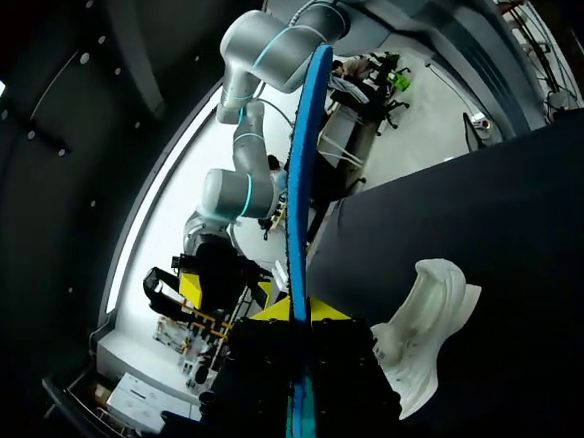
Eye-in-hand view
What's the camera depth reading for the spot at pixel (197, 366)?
about 2.3 m
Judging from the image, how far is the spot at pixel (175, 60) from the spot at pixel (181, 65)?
about 0.2 m
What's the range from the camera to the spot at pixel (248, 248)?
about 3.0 m
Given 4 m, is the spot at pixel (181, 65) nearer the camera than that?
yep
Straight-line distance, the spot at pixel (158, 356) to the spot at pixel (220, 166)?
about 3.4 m
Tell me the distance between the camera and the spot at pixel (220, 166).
about 3.1 m
